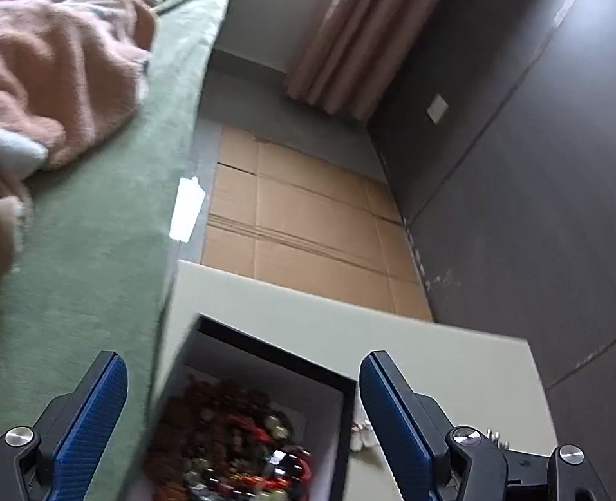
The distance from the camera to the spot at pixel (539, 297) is 80.4 cm.
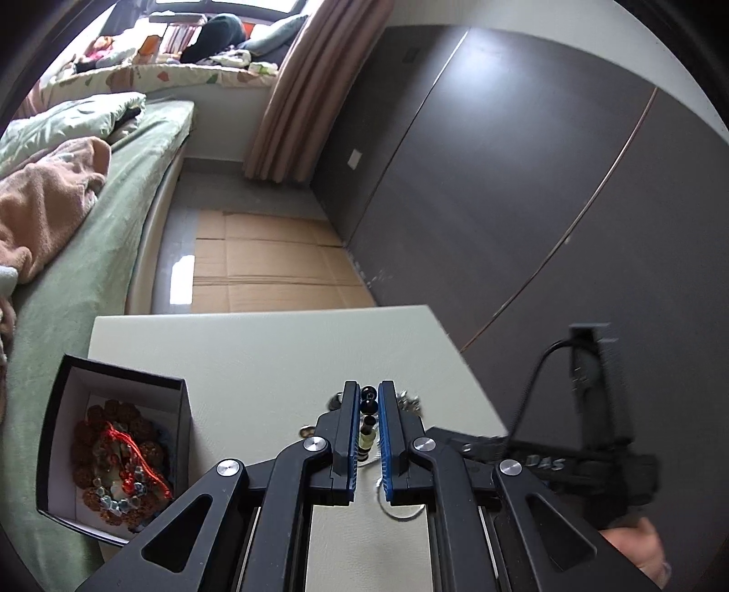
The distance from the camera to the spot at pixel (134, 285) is 40.2 cm.
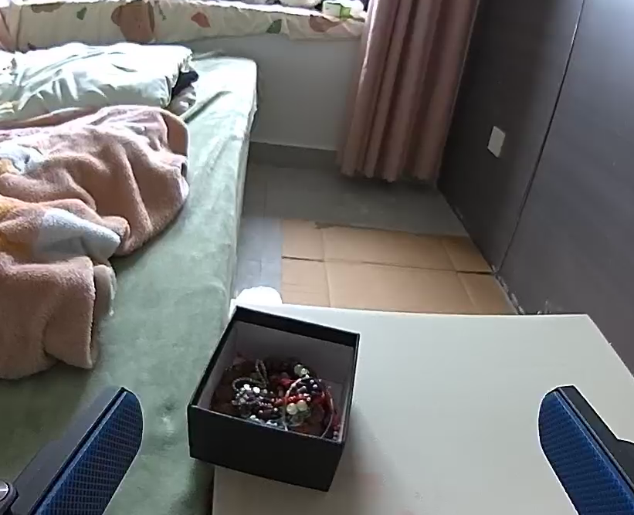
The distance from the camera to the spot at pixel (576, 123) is 105.6 cm.
